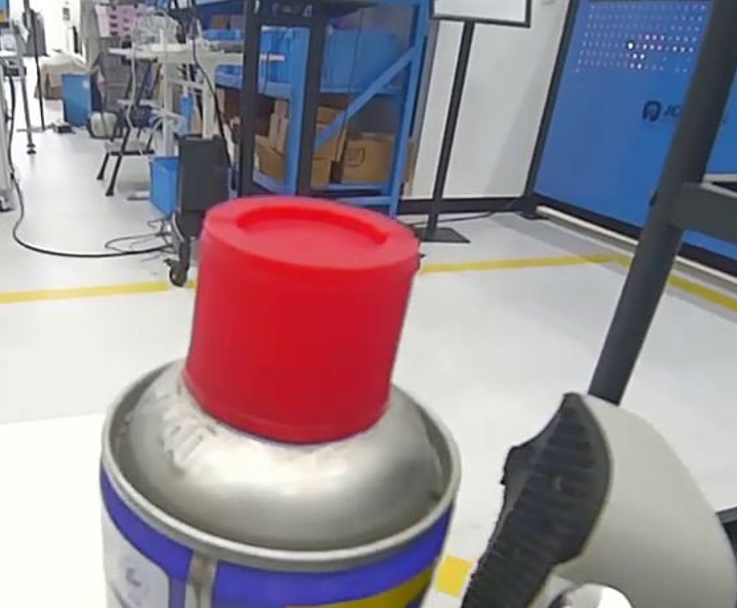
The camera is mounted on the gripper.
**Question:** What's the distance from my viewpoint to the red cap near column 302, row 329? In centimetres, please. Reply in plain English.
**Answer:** The red cap near column 302, row 329 appears at a camera distance of 8.9 cm.

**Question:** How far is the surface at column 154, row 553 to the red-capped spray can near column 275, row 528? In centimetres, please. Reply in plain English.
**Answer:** Between the surface at column 154, row 553 and the red-capped spray can near column 275, row 528, the distance is 2.0 cm.

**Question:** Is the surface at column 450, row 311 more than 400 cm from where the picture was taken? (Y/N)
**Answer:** N.

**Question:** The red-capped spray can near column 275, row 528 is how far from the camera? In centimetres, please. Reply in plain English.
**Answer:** In this image, the depth of the red-capped spray can near column 275, row 528 is roughly 8.9 cm.

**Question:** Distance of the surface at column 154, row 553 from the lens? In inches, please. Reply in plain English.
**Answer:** Looking through the camera, the surface at column 154, row 553 is about 3.5 in away.

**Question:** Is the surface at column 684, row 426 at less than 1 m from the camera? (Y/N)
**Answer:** N.

